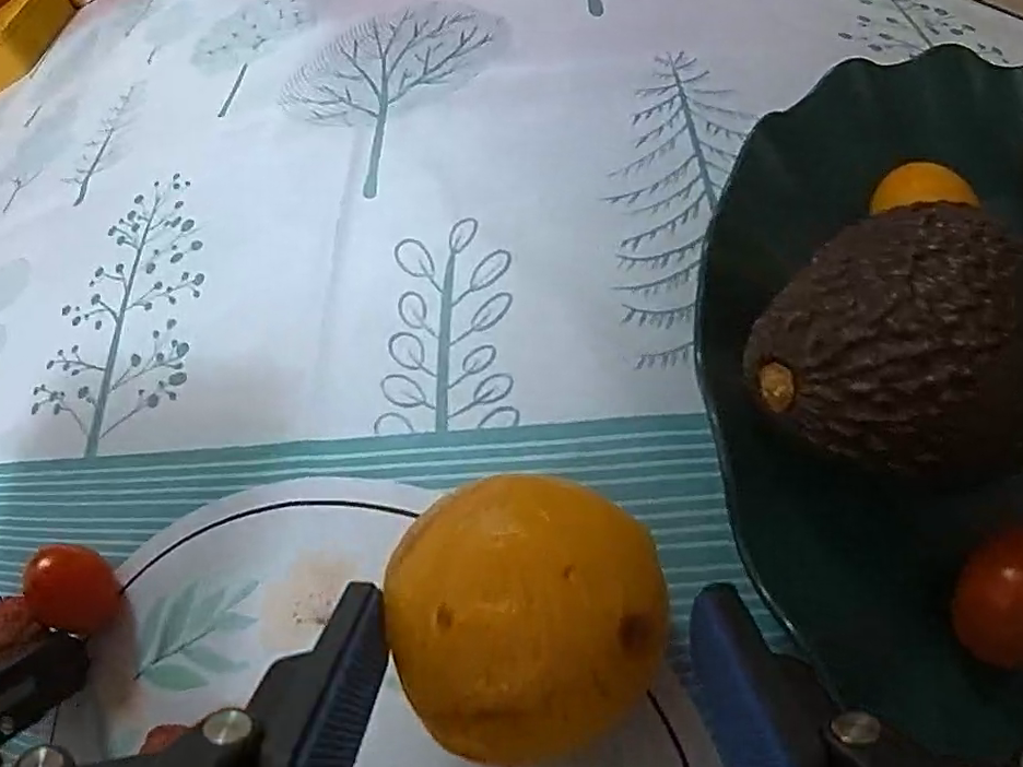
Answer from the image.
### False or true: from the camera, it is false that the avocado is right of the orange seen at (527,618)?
false

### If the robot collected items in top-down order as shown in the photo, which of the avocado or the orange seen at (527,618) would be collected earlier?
the avocado

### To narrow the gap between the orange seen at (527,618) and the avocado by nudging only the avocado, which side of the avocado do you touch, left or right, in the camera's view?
right

